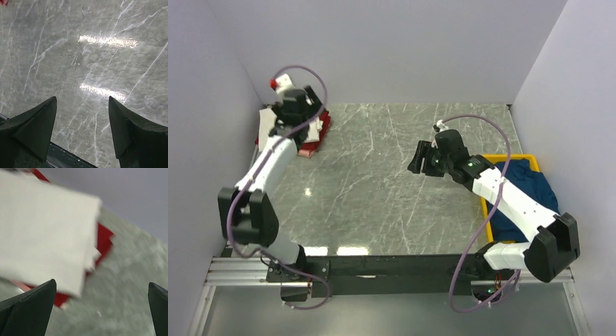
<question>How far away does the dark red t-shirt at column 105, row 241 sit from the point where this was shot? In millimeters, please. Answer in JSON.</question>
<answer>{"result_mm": 380}</answer>
